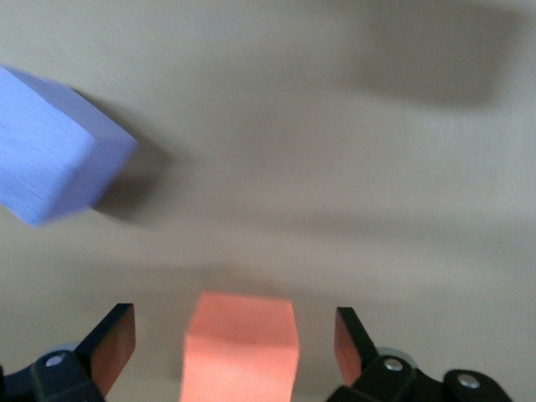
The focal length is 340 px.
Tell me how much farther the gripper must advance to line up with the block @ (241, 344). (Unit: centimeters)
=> about 1.6 centimeters
